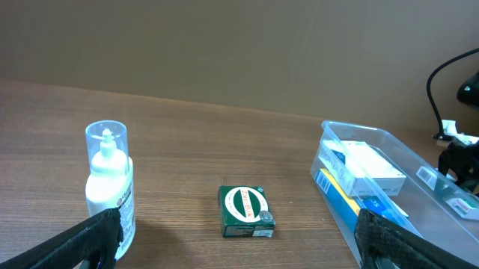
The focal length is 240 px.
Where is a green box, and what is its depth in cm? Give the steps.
Location: (247, 219)
Edge pixels: (246, 186), (247, 236)
Size in pixels = sqrt((247 - 246)**2 + (236 - 186)**2) = 50 px
Physical size ~ 6.4 cm
Depth = focal length * physical size / size in pixels = 240 * 6.4 / 50 = 30.7 cm
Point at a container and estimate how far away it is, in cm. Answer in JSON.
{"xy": [435, 221], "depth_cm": 32.7}
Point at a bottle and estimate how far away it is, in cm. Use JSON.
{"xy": [110, 187], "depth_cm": 19.5}
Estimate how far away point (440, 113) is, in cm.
75.8
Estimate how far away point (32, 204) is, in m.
0.274
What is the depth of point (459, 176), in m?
0.393
